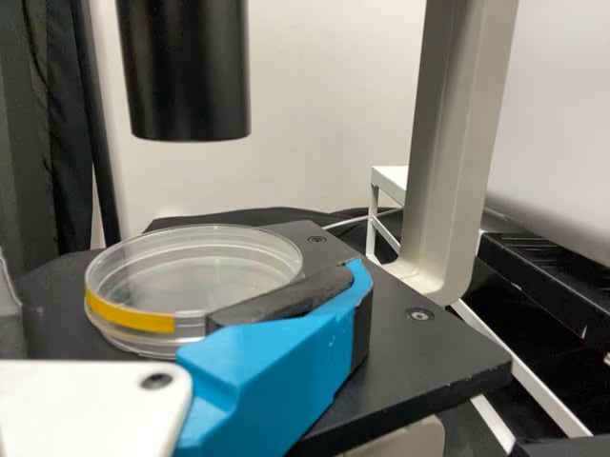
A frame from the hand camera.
dist the dark stage near (x=418, y=357) to the black cylinder near (x=187, y=70) - 132 millimeters
the spot at pixel (x=402, y=60) depth estimate - 1066 millimeters
sensor-to-dark stage near (x=418, y=357) distance - 166 millimeters
depth order the black cylinder near (x=187, y=70) vs the spot at pixel (x=53, y=93) - farther - the spot at pixel (x=53, y=93)
the spot at pixel (x=53, y=190) depth value - 998 millimeters
